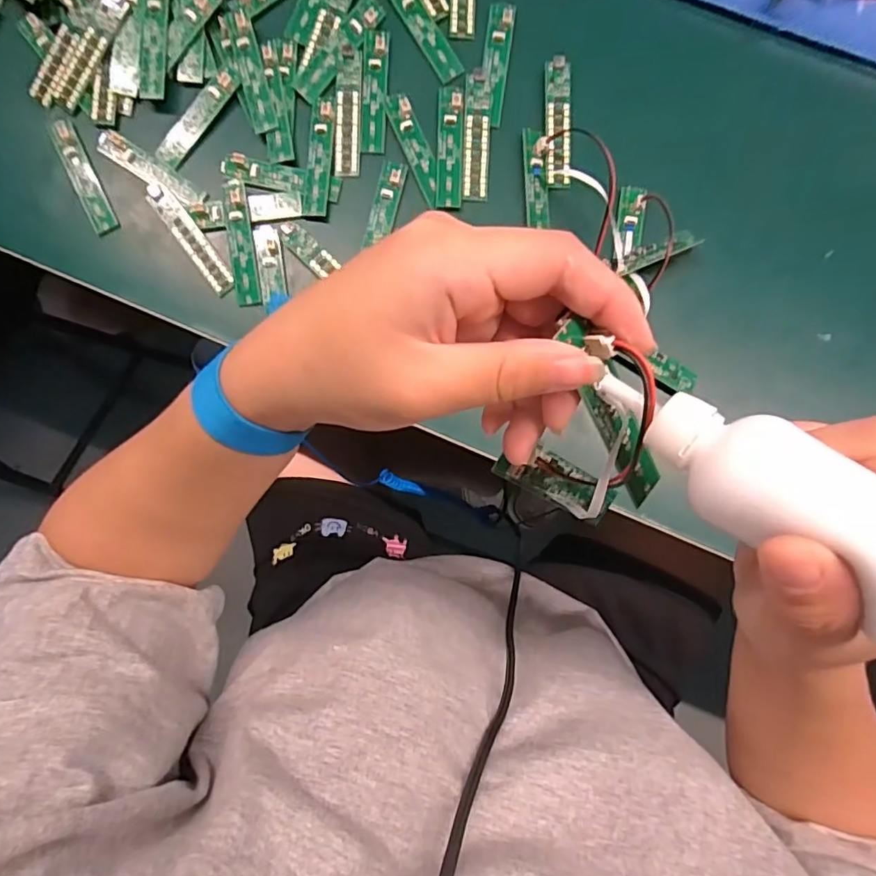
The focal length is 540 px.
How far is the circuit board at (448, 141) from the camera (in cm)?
37.4
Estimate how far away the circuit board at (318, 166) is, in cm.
37.3
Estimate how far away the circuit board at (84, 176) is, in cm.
38.2
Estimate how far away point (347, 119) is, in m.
0.374
